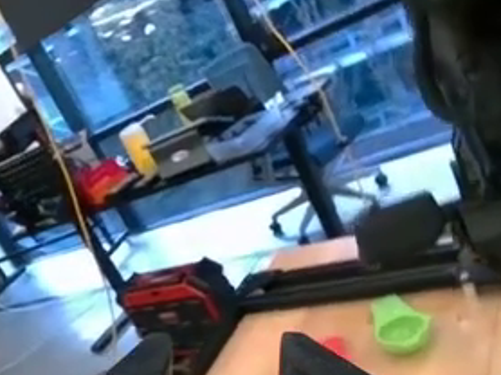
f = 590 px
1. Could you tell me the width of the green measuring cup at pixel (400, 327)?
0.058 m
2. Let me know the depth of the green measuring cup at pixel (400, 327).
0.609 m
